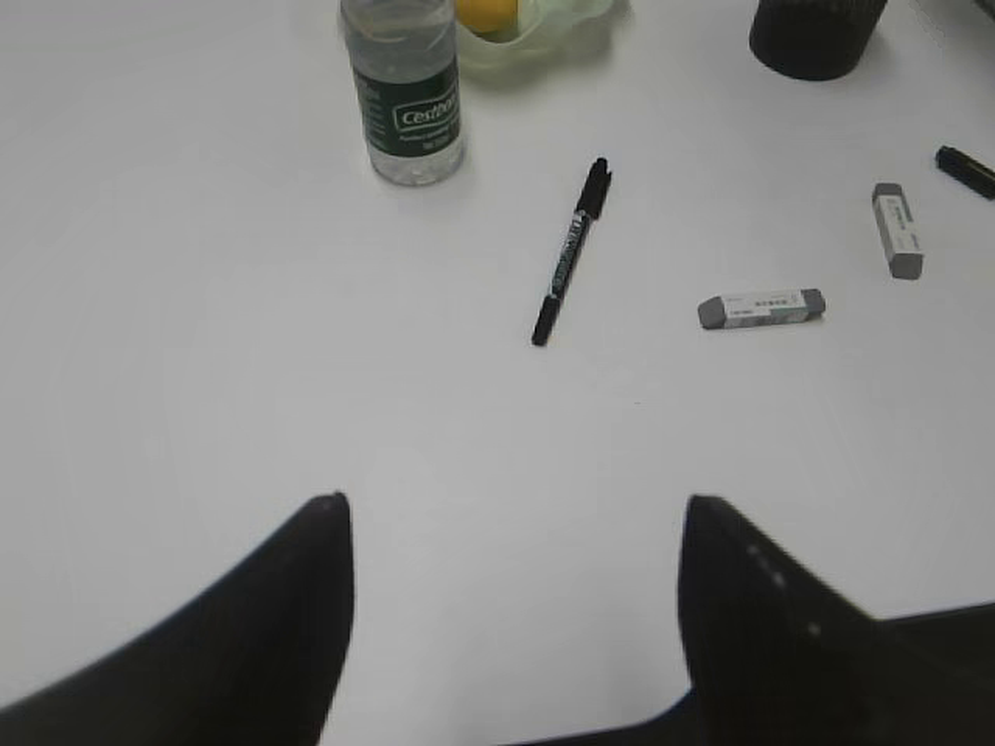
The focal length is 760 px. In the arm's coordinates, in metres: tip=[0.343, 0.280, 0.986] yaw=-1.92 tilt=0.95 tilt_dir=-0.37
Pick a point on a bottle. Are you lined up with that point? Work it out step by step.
Bottle: pixel (401, 39)
Going straight down, the gripper lands at: (488, 734)
Gap right in the image ≈ -0.049 m
Gap up in the image ≈ 0.302 m
Image right, in the arm's axes = (cos(yaw), sin(yaw)) = (cos(-1.92), sin(-1.92)) = (-0.342, -0.940)
Image up, in the arm's axes = (-sin(yaw), cos(yaw)) = (0.940, -0.342)
Move = gap right × image right + gap up × image up = -0.049 × (-0.342, -0.940) + 0.302 × (0.940, -0.342) = (0.301, -0.057) m
Goal = tip + move = (0.343, 0.280) + (0.301, -0.057) = (0.644, 0.223) m
Length of the move = √(0.301² + (-0.057)²) = 0.306 m
Lined up (within 0.02 m)? 0.306 ≥ 0.02, so no
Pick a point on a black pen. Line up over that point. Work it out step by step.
Black pen: pixel (599, 179)
Going straight down, the gripper lands at: (488, 734)
Gap right in the image ≈ 0.062 m
Gap up in the image ≈ 0.299 m
Image right, in the arm's axes = (cos(yaw), sin(yaw)) = (cos(-1.92), sin(-1.92)) = (-0.342, -0.940)
Image up, in the arm's axes = (-sin(yaw), cos(yaw)) = (0.940, -0.342)
Move = gap right × image right + gap up × image up = 0.062 × (-0.342, -0.940) + 0.299 × (0.940, -0.342) = (0.260, -0.161) m
Goal = tip + move = (0.343, 0.280) + (0.260, -0.161) = (0.603, 0.119) m
Length of the move = √(0.260² + (-0.161)²) = 0.306 m
Lined up to begin with (within 0.02 m)? 0.306 ≥ 0.02, so no
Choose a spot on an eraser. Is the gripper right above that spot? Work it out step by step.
Eraser: pixel (904, 252)
Going straight down, the gripper lands at: (488, 734)
Gap right in the image ≈ 0.228 m
Gap up in the image ≈ 0.243 m
Image right, in the arm's axes = (cos(yaw), sin(yaw)) = (cos(-1.92), sin(-1.92)) = (-0.342, -0.940)
Image up, in the arm's axes = (-sin(yaw), cos(yaw)) = (0.940, -0.342)
Move = gap right × image right + gap up × image up = 0.228 × (-0.342, -0.940) + 0.243 × (0.940, -0.342) = (0.150, -0.297) m
Goal = tip + move = (0.343, 0.280) + (0.150, -0.297) = (0.493, -0.017) m
Length of the move = √(0.150² + (-0.297)²) = 0.333 m
Lined up (within 0.02 m)? 0.333 ≥ 0.02, so no
